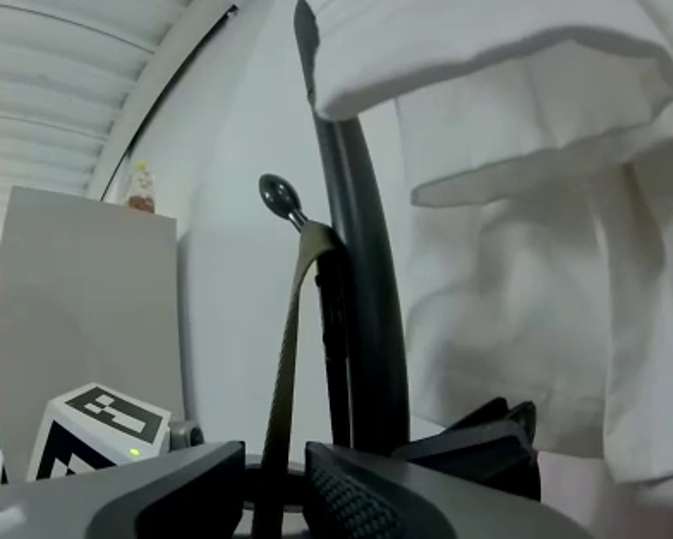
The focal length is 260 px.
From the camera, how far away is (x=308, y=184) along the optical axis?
0.465m

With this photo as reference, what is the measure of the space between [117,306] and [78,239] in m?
0.170

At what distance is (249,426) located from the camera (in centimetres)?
42.7

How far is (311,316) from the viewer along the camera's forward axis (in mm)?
406

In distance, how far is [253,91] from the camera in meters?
0.612

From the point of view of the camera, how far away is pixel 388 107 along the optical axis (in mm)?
406

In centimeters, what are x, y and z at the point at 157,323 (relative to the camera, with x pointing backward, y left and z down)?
(-49.1, 40.5, 11.1)

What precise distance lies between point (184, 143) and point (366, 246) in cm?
95.6

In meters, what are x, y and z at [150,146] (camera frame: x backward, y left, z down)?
(-1.033, 0.845, -0.641)

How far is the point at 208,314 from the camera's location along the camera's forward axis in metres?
0.558

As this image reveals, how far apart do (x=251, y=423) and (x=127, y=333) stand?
1.086 feet

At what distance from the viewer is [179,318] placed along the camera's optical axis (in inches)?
24.61

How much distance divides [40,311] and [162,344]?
0.890ft

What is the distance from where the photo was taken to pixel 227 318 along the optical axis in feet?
1.704

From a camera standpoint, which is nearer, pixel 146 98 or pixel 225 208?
pixel 225 208

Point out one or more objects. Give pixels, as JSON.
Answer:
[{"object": "strap", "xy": [287, 347]}]

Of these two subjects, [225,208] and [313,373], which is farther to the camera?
[225,208]

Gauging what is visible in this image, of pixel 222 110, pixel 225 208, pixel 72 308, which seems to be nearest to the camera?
pixel 72 308
